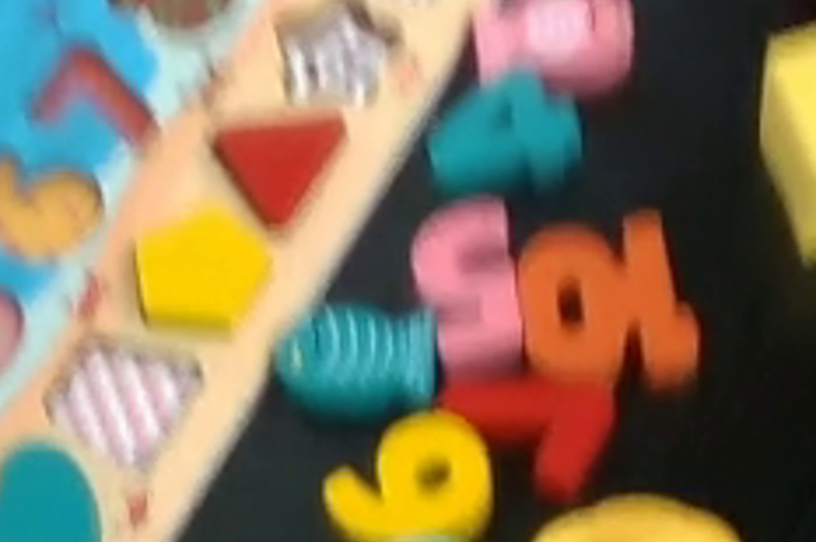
Input: If the picture were rotated 270 degrees clockwise, would the red triangle appear below or above the teal heart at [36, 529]?
Output: Above.
Input: In a left-right flipped copy of this picture, which side would the red triangle be on relative to the teal heart, left or right?
Output: Left.
Input: If a gradient fades the image to black at its top edge, which of the yellow pentagon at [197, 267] or the red triangle would be dimmed more?
Output: The red triangle.
